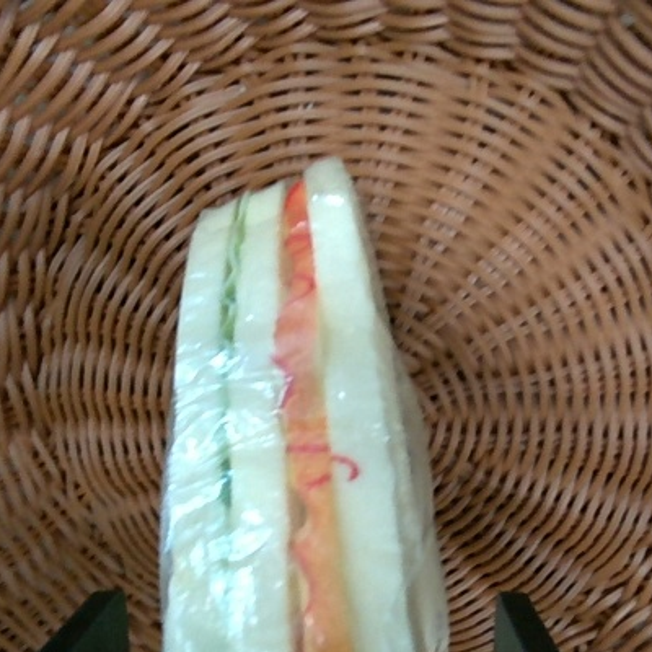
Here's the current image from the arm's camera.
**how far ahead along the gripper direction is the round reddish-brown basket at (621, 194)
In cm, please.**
3.6 cm

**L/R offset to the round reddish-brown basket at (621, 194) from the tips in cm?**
right by 8.7 cm

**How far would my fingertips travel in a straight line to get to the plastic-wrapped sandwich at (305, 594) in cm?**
4.9 cm

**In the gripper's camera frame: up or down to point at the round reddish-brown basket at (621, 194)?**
up

